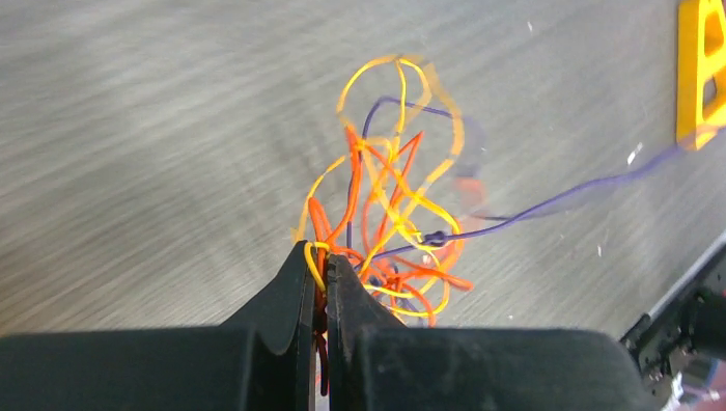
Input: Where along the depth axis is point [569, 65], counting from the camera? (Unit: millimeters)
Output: Point [569, 65] sits about 341 millimeters away.
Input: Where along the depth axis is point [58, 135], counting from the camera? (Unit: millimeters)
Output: Point [58, 135] sits about 174 millimeters away.
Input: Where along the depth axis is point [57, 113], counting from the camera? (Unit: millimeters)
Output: Point [57, 113] sits about 173 millimeters away.
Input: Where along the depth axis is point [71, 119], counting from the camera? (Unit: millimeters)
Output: Point [71, 119] sits about 176 millimeters away.
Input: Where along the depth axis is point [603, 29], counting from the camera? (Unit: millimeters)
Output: Point [603, 29] sits about 356 millimeters away.
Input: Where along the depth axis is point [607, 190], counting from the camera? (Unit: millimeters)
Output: Point [607, 190] sits about 384 millimeters away.
